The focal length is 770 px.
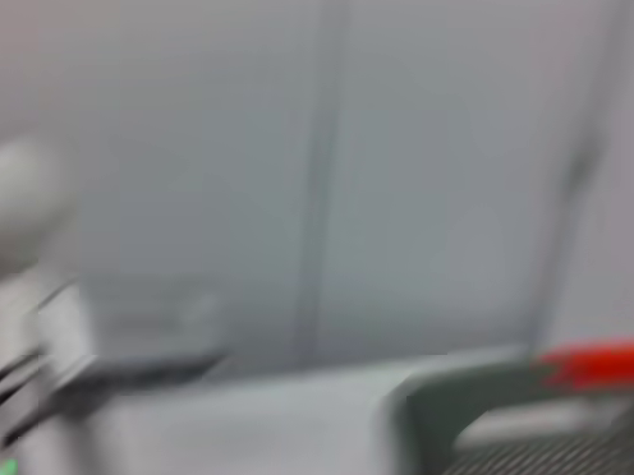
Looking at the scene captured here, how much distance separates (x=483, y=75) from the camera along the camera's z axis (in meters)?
0.711

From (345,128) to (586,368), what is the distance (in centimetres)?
32.1

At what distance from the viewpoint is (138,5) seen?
2.148ft

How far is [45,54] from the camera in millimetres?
670

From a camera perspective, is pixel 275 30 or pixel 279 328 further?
pixel 279 328

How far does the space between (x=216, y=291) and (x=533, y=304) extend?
34.4 centimetres

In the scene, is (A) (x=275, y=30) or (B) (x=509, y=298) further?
(B) (x=509, y=298)

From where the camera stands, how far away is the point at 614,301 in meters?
0.720

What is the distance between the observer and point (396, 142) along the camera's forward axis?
73.6cm

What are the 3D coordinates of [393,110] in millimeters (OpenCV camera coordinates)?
(70, -117, 720)

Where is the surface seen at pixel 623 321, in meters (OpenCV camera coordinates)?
(0.275, 0.076, 0.709)

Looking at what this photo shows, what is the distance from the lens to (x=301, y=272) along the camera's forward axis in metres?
0.797

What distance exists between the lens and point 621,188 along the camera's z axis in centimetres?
69.7

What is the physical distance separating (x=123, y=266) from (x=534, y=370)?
43.9 cm

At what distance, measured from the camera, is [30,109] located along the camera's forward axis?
69.4 cm

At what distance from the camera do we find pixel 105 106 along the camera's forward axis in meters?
0.696

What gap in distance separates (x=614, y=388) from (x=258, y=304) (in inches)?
15.34

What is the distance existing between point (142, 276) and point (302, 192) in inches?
7.34

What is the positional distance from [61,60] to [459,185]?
387mm

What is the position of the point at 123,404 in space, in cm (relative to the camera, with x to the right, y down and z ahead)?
(-18.4, 15.9, 72.8)

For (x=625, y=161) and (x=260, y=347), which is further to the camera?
(x=260, y=347)
